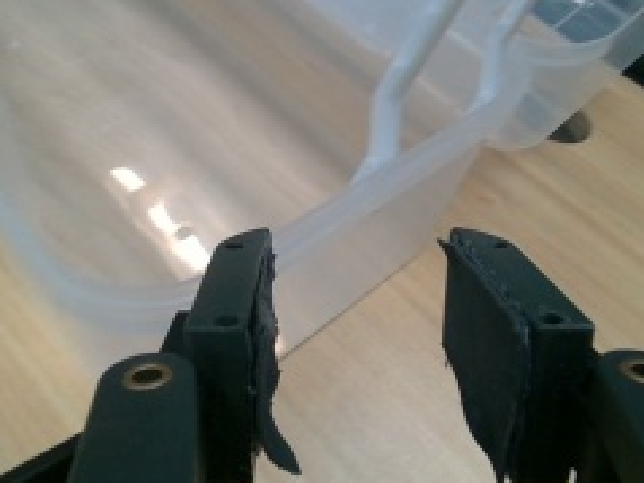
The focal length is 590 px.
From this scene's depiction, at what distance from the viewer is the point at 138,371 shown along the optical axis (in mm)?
70

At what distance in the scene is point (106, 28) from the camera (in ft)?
1.125

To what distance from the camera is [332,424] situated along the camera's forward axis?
0.745ft

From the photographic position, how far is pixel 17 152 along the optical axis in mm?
277

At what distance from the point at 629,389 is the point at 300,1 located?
374 millimetres

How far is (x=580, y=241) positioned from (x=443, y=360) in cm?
11.1

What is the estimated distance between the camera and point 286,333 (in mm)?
232

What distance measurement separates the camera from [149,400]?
6.5cm

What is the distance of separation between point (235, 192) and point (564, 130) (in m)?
0.209

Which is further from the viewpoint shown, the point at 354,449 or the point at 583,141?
the point at 583,141

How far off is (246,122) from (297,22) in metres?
0.103

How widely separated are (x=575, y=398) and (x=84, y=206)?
239mm

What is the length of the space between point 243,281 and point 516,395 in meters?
0.040

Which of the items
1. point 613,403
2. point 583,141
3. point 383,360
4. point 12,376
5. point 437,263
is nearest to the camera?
point 613,403

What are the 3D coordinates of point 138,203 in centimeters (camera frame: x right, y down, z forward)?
(-8.5, -1.8, 27.1)

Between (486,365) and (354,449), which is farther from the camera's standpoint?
(354,449)

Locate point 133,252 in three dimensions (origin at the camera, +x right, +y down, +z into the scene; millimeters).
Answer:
(-83, 5, 255)

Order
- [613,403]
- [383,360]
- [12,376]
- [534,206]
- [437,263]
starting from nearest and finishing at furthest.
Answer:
[613,403], [12,376], [383,360], [437,263], [534,206]

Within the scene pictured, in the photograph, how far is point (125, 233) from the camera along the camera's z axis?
260 millimetres

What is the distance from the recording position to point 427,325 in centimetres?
26.1

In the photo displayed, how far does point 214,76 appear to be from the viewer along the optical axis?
0.332 meters

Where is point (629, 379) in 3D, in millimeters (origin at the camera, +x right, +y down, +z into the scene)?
(35, 16, 68)

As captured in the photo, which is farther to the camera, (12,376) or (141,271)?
(141,271)
